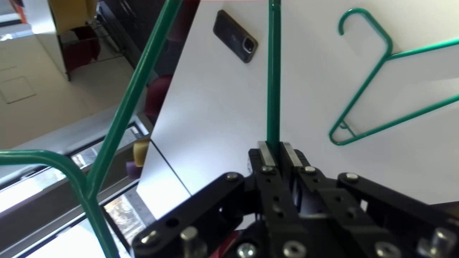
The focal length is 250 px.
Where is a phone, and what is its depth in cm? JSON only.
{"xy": [230, 32], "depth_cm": 67.7}
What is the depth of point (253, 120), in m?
0.800
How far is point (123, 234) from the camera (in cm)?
314.0
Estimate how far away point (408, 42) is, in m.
0.413
